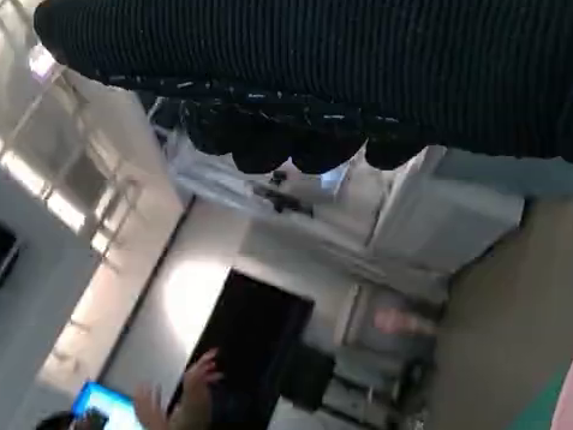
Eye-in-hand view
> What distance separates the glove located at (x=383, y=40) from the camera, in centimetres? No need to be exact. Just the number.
7
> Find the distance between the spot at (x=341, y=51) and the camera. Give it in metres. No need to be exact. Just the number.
0.07
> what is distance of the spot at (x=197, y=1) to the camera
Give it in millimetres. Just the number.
72
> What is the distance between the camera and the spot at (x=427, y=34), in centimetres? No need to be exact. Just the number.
6
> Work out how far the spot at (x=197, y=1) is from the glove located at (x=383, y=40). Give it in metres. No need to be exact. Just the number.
0.03
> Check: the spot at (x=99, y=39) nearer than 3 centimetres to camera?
No
